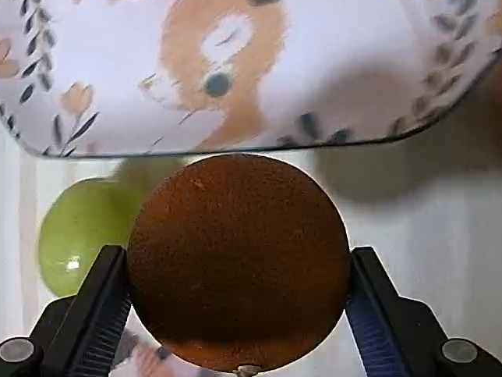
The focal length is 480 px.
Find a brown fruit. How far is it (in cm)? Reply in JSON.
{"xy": [237, 249], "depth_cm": 9.0}
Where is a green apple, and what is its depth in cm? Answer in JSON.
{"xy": [93, 214], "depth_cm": 18.1}
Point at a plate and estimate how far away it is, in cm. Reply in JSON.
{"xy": [280, 48], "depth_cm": 19.6}
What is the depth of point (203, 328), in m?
0.091
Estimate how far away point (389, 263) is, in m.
0.175
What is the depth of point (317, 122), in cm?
17.2
